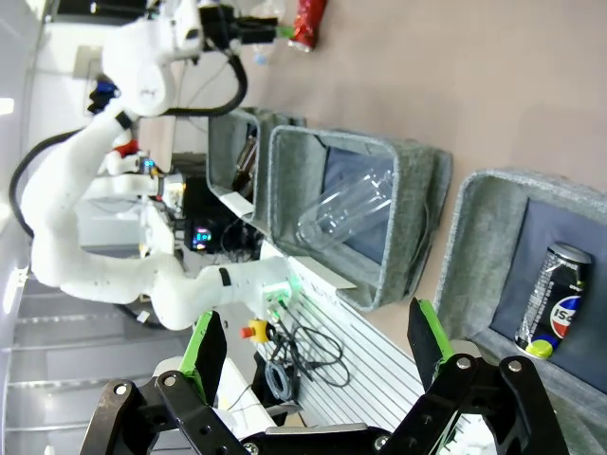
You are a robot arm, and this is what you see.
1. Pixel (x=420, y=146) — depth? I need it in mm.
Maybe 418 mm.
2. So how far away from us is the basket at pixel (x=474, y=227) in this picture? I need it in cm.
Close to 33.9 cm.
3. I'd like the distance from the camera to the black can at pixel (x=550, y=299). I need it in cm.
Roughly 27.6 cm.
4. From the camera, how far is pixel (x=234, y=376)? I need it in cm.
Maybe 113.9 cm.
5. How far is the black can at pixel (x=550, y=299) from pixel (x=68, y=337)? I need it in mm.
About 4263 mm, straight-line.
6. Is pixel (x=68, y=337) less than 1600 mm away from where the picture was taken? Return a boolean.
False
